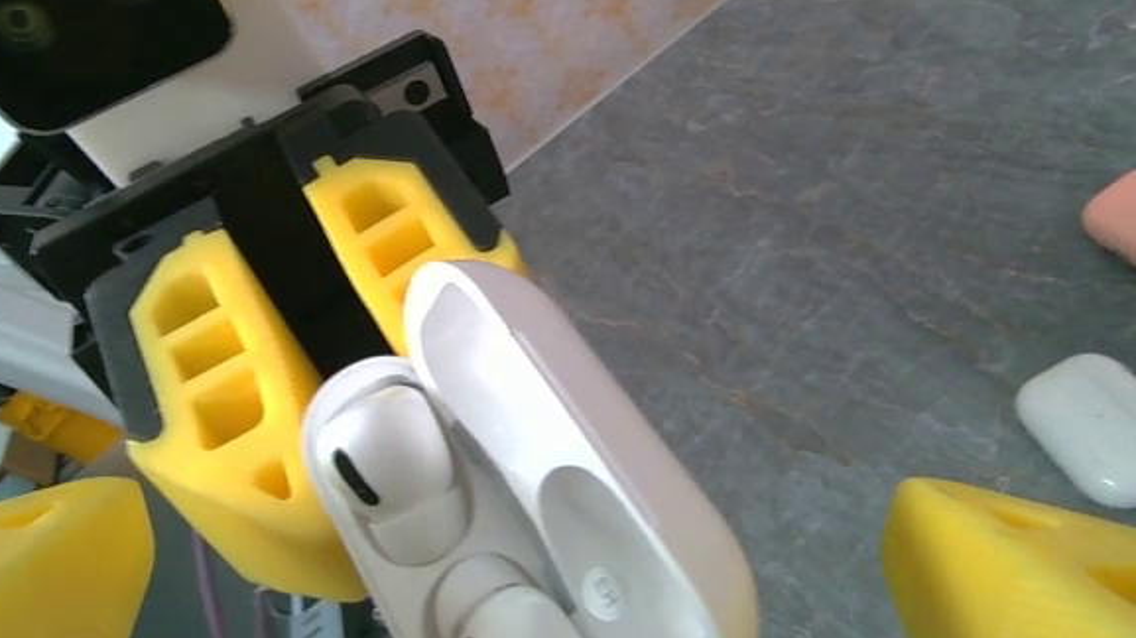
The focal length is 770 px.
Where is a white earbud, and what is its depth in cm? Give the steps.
Position in the image: (384, 455)
Endpoints: (356, 404), (440, 554)
Apparent size = √((440 - 356)² + (554 - 404)²) = 172 px
Real size ≈ 2.1 cm
Depth = focal length × real size / apparent size = 770 × 2.1 / 172 = 9.4 cm
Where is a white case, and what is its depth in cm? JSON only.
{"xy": [581, 495], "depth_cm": 8.6}
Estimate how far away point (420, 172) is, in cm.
13.8
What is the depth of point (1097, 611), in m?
0.062
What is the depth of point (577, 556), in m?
0.089
